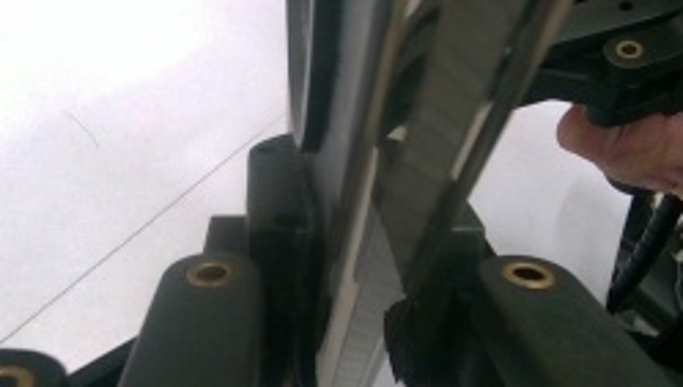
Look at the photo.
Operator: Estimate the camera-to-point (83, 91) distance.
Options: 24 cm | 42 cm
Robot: 24 cm
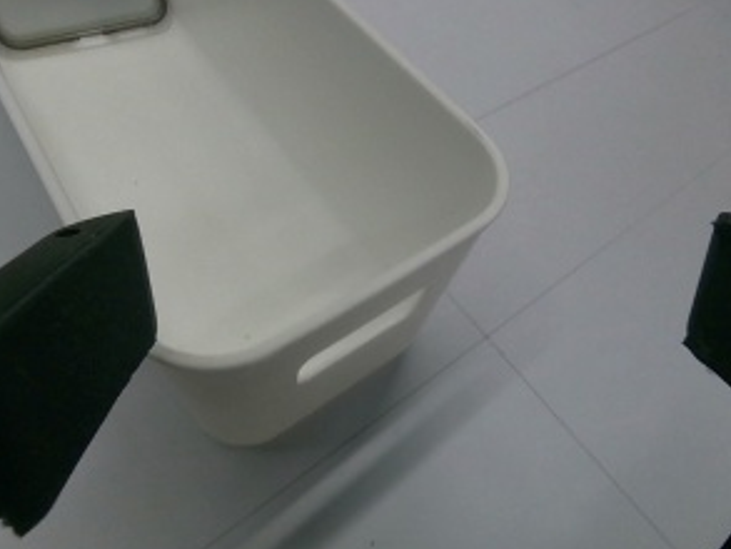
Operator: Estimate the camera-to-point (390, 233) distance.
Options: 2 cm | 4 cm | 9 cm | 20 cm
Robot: 20 cm
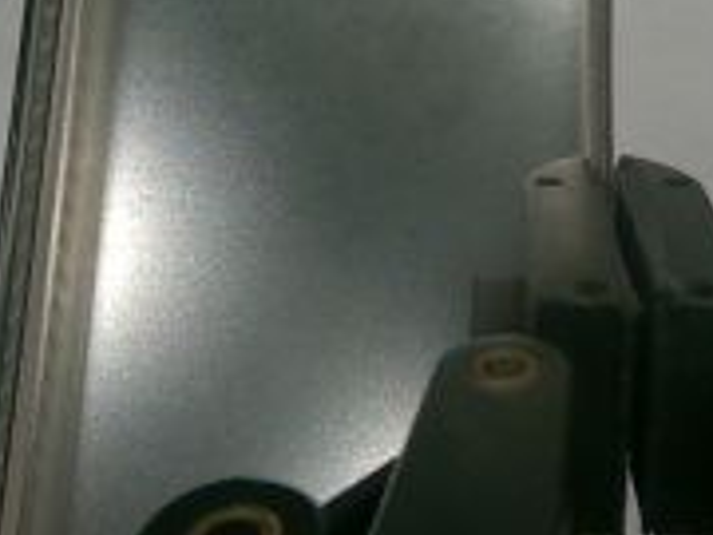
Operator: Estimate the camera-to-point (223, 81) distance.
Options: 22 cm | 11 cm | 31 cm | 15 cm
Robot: 11 cm
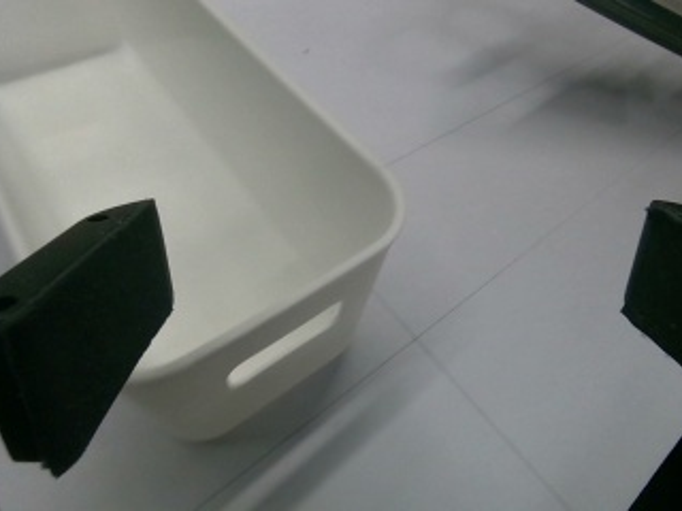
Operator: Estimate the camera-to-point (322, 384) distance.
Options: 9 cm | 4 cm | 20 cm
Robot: 20 cm
